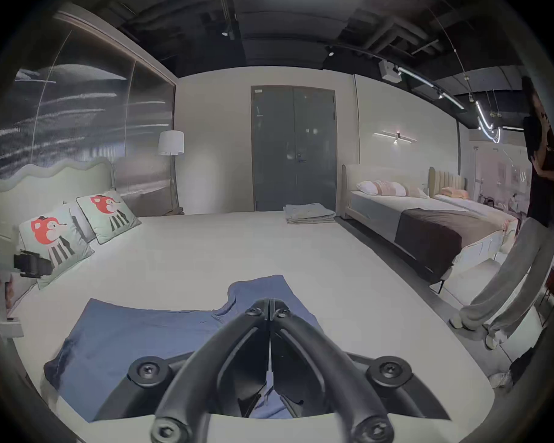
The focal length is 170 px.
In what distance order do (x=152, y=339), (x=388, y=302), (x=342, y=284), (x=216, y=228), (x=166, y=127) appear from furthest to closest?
1. (x=166, y=127)
2. (x=216, y=228)
3. (x=342, y=284)
4. (x=388, y=302)
5. (x=152, y=339)

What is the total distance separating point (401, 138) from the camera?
2.625 metres

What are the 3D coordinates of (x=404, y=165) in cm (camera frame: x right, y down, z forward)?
(259.4, -115.5, 278.2)

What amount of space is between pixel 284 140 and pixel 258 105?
761 mm

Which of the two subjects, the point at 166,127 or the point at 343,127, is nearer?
the point at 166,127

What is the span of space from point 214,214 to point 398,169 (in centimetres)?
330.3

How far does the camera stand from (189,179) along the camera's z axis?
8.693ft

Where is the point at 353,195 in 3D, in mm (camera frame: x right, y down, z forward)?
(1209, -410, 2537)

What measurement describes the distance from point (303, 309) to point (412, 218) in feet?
4.915

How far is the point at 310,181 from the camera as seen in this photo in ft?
9.302

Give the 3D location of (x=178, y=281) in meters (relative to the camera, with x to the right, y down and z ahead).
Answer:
(-0.308, 0.189, 0.464)

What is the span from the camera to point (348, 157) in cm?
273.9

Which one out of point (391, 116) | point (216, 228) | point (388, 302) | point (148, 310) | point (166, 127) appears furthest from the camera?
point (391, 116)

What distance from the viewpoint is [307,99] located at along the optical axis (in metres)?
2.416

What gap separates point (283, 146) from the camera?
8.665 feet

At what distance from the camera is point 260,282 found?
48.2 cm

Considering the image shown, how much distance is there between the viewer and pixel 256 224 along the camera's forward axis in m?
1.012

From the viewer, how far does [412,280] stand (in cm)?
116.6

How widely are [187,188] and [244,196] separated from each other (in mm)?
1011

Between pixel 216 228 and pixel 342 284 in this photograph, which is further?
pixel 216 228

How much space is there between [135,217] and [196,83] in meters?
2.691

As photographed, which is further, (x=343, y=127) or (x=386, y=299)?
(x=343, y=127)

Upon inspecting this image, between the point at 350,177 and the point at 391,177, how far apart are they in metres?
0.871
